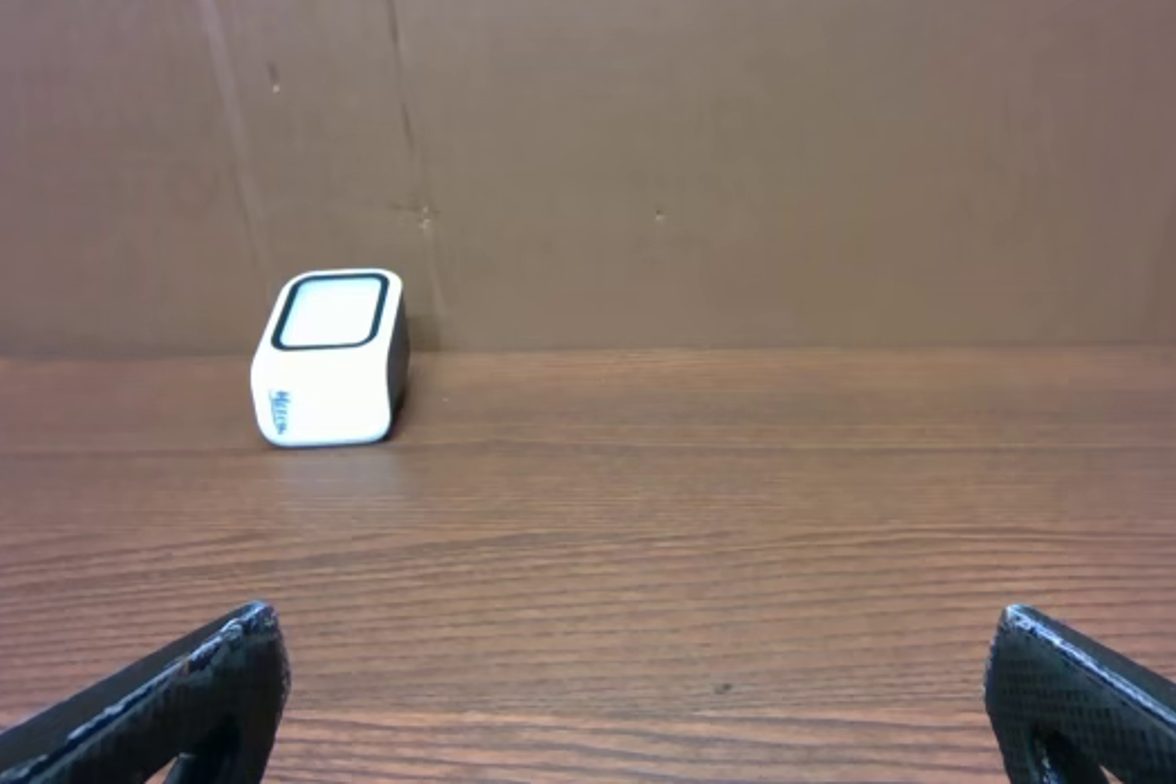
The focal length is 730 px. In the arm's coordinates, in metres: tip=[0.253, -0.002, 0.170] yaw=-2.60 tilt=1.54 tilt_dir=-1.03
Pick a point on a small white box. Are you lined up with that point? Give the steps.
Small white box: at (332, 355)
Spot straight below the gripper: below the image
Gap right in the image ≈ -0.205 m
Gap up in the image ≈ 0.372 m
Image right, in the arm's axes = (cos(yaw), sin(yaw)) = (cos(-2.60), sin(-2.60)) = (-0.857, -0.516)
Image up, in the arm's axes = (-sin(yaw), cos(yaw)) = (0.516, -0.857)
Move = gap right × image right + gap up × image up = -0.205 × (-0.857, -0.516) + 0.372 × (0.516, -0.857) = (0.368, -0.213) m
New position = tip + move = (0.253, -0.002) + (0.368, -0.213) = (0.621, -0.215) m
Distance to move = √(0.368² + (-0.213)²) = 0.425 m
Lined up (within 0.02 m)? 0.425 ≥ 0.02, so no
